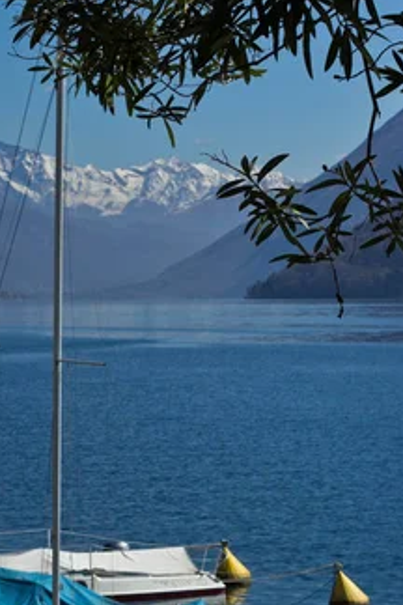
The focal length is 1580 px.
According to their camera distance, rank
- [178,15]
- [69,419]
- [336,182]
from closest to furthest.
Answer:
[336,182] → [178,15] → [69,419]

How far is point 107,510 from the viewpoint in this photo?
149ft

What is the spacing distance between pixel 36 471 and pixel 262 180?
165 ft

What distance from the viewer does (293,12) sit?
4233mm

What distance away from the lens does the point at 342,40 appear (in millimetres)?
4158

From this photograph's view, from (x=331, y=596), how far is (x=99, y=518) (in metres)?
13.9

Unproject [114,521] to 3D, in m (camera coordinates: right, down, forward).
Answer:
(-2.38, 6.02, 43.20)

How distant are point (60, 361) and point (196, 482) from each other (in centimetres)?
3052

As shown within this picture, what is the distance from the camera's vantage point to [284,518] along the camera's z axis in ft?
146

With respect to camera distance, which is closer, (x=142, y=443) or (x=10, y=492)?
(x=10, y=492)

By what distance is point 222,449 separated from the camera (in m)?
64.9

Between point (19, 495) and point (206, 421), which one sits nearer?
point (19, 495)

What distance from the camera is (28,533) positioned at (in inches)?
1454

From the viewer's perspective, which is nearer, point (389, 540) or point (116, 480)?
point (389, 540)

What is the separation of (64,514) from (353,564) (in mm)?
10997

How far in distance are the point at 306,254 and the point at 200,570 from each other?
27.3 metres

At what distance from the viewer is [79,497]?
1912 inches

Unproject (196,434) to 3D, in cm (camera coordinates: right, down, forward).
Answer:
(-21, 600, 7192)

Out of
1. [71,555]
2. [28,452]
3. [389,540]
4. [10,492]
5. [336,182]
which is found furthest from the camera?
[28,452]

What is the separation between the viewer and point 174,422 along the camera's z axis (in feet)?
255

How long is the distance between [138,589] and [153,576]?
3.92ft

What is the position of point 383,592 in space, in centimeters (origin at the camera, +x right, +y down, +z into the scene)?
(380, 607, 3311)

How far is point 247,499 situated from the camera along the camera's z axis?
48.6 m
